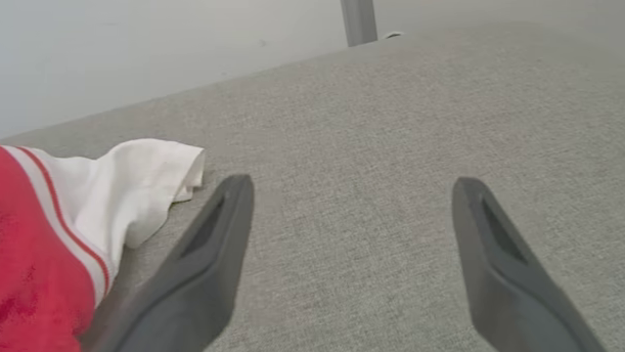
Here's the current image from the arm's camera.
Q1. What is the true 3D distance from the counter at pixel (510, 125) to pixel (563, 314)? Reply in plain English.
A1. About 21.9 cm.

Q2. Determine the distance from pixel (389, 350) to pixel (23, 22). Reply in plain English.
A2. Around 47.2 cm, point to point.

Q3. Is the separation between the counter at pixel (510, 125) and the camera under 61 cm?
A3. yes

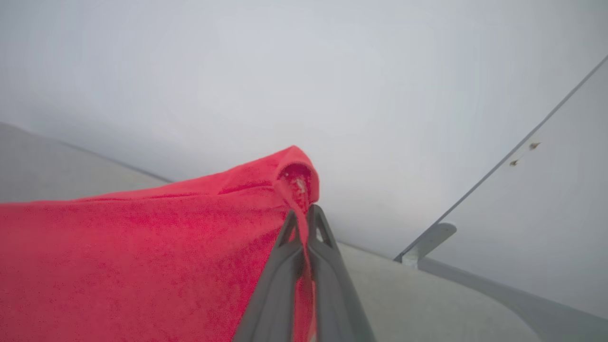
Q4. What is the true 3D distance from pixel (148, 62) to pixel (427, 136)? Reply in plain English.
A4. About 38.0 cm.

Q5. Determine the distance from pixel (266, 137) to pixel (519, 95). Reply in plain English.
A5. Around 31.3 cm, point to point.

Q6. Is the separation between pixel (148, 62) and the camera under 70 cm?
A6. yes

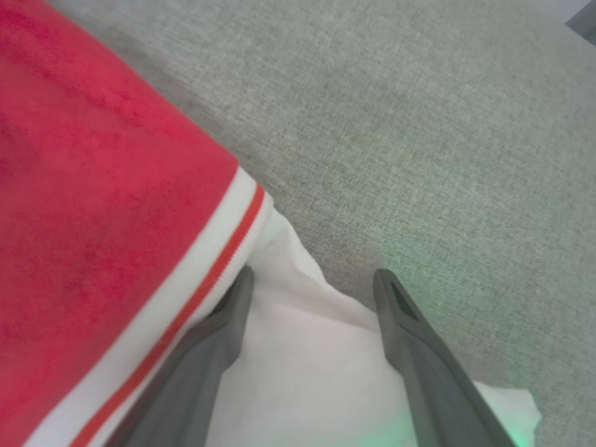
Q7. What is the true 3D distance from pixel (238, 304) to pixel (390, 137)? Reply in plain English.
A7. About 8.9 cm.

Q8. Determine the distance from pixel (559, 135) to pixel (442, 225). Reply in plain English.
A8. Around 7.6 cm, point to point.

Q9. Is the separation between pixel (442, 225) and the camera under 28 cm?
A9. yes

